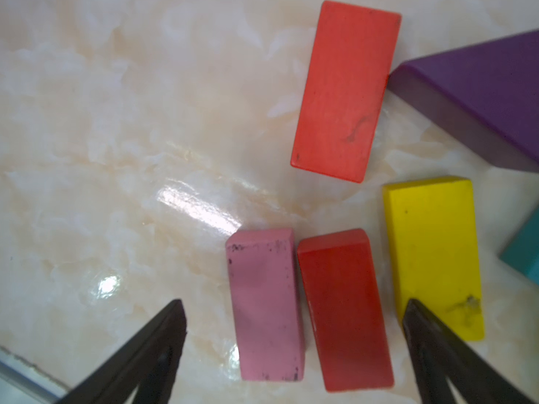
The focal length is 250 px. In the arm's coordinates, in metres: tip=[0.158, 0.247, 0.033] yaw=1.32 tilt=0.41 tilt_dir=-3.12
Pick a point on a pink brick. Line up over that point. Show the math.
Pink brick: at (259, 250)
Going straight down, the gripper lands at: (298, 299)
Offset right in the picture ≈ -0.017 m
Offset up in the picture ≈ 0.021 m
Picture right, in the arm's axes = (cos(yaw), sin(yaw)) = (cos(1.32), sin(1.32)) = (0.248, 0.969)
Picture up, in the arm's axes = (-sin(yaw), cos(yaw)) = (-0.969, 0.248)
Move = offset right × picture right + offset up × picture up = -0.017 × (0.248, 0.969) + 0.021 × (-0.969, 0.248) = (-0.025, -0.011) m
New position = tip + move = (0.158, 0.247) + (-0.025, -0.011) = (0.133, 0.236) m
Distance to move = √((-0.025)² + (-0.011)²) = 0.027 m
Lined up before the move (within 0.02 m)? 0.027 ≥ 0.02, so no
